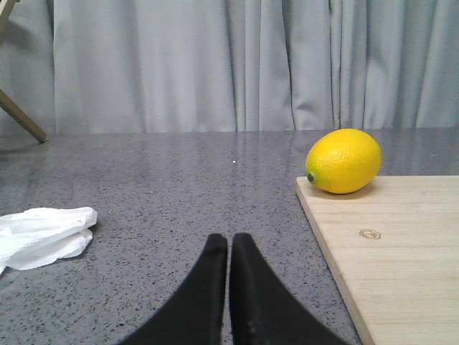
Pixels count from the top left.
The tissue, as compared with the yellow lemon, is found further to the left in the image.
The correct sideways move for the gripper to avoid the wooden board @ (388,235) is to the left.
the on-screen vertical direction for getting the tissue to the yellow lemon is up
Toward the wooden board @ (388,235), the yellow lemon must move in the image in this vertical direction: down.
